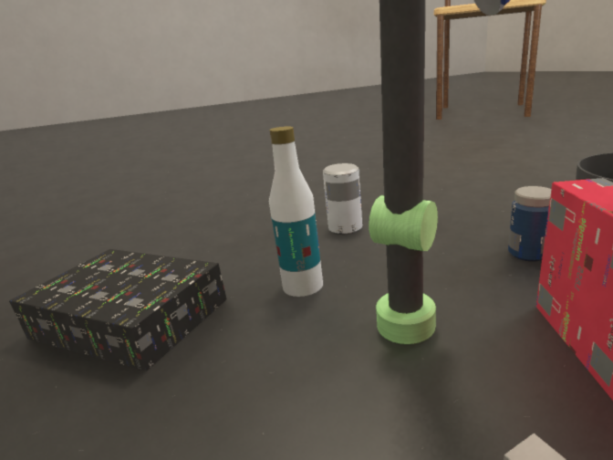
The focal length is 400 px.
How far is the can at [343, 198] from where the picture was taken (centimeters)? around 72.6 centimeters
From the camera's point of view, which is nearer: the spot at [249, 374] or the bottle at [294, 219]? the spot at [249, 374]
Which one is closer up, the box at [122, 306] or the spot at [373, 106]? the box at [122, 306]
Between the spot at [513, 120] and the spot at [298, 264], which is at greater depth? the spot at [513, 120]
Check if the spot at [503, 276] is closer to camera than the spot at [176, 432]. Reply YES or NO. NO
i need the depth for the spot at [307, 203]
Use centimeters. around 53.6 centimeters
